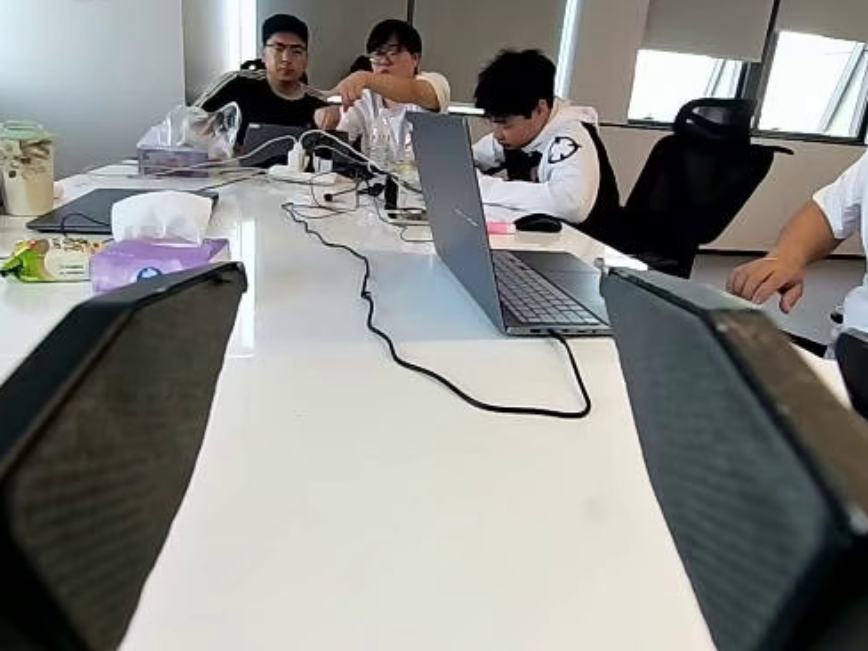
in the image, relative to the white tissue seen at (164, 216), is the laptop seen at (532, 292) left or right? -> right
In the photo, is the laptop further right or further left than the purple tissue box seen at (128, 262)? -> right
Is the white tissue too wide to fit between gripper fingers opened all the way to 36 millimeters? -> Yep.
